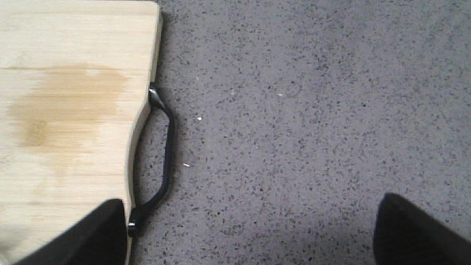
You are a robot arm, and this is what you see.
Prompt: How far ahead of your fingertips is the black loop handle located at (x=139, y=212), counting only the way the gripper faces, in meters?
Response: 0.11 meters

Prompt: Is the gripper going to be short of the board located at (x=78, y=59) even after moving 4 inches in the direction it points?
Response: yep

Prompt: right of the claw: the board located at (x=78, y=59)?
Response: nope

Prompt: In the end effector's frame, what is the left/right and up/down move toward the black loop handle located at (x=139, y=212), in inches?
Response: left: 3 inches and down: 3 inches

